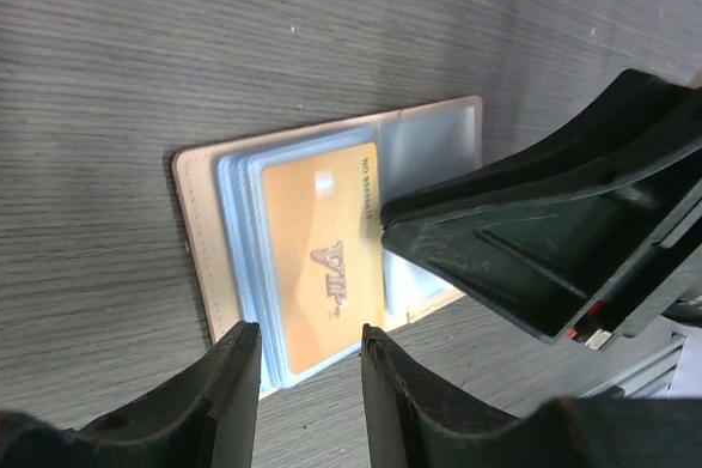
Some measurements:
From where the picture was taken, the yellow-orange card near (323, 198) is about 184 millimetres away.
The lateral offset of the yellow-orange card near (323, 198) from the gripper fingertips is 5 millimetres right.
